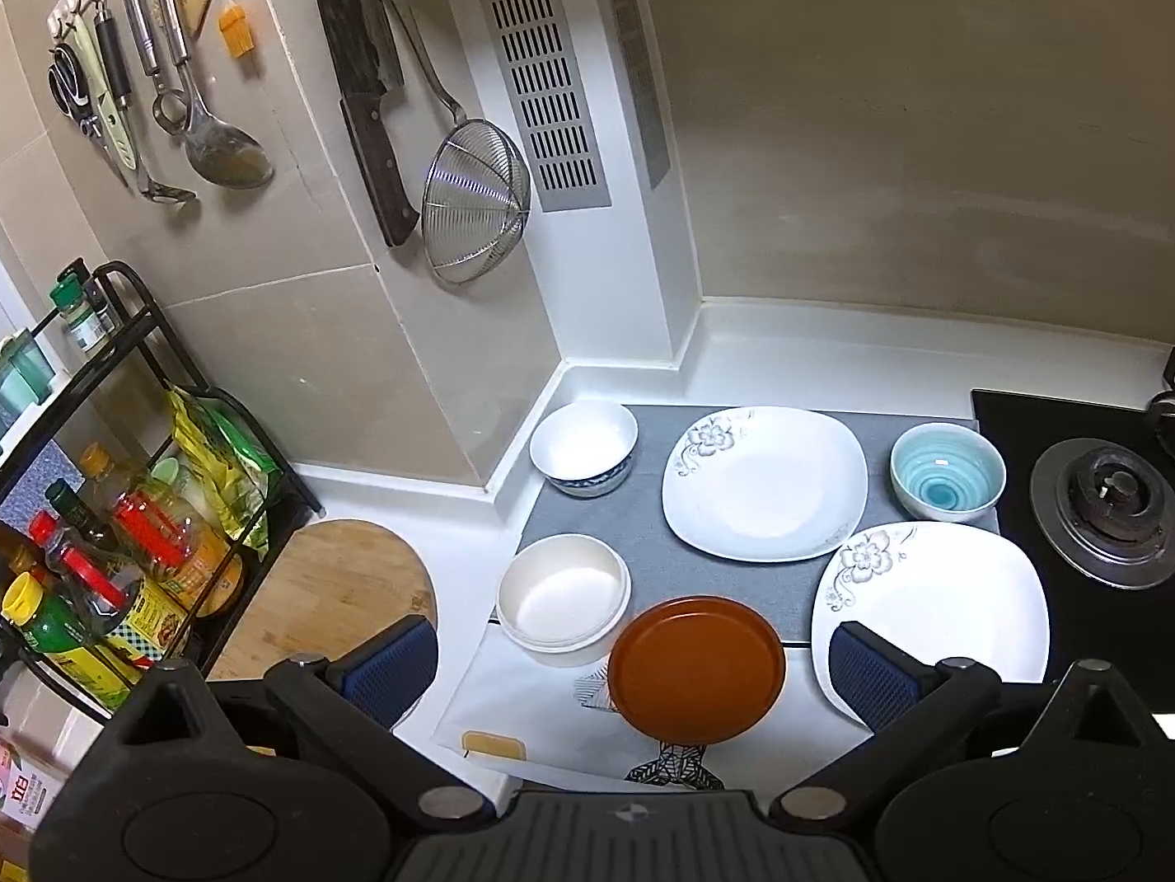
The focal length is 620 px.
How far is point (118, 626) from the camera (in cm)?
49.6
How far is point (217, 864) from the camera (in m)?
0.042
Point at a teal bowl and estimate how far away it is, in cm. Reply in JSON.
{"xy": [949, 475], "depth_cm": 58.5}
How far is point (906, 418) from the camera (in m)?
0.660
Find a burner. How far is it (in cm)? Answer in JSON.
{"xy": [1104, 509], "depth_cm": 46.6}
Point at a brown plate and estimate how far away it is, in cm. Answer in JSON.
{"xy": [697, 668], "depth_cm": 51.8}
